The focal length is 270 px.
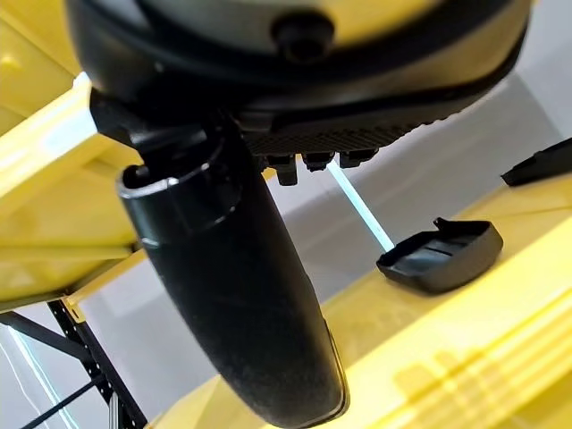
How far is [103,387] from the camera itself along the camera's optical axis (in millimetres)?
653

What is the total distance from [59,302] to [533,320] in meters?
0.889

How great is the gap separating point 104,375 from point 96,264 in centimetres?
28.0

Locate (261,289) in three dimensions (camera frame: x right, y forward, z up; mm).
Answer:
(-6, 63, -15)

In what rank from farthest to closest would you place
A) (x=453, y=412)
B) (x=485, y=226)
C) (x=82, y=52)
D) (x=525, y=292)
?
1. (x=485, y=226)
2. (x=525, y=292)
3. (x=453, y=412)
4. (x=82, y=52)

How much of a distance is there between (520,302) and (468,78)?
27.6cm

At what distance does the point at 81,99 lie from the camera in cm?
24.8

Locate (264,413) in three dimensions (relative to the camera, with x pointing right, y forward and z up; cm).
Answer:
(-0.7, 8.3, -5.9)

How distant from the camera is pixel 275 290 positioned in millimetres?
65

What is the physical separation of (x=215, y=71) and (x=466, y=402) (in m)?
0.274

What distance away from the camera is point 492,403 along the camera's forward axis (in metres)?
0.205

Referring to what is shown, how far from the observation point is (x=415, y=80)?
54 mm

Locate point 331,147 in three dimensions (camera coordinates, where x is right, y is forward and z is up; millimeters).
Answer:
(13, 77, 21)

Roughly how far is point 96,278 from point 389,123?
0.796 metres

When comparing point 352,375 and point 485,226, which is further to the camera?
point 485,226

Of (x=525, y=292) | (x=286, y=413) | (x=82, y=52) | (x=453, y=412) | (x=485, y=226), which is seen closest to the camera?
(x=82, y=52)

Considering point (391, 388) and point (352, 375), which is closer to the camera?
point (391, 388)

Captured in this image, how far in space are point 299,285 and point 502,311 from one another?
271 millimetres

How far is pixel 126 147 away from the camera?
282 millimetres

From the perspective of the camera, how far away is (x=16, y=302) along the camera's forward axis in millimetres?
543

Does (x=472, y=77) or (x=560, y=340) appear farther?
(x=560, y=340)

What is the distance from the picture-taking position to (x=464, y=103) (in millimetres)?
62

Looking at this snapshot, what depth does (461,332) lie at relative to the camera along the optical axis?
0.839 ft
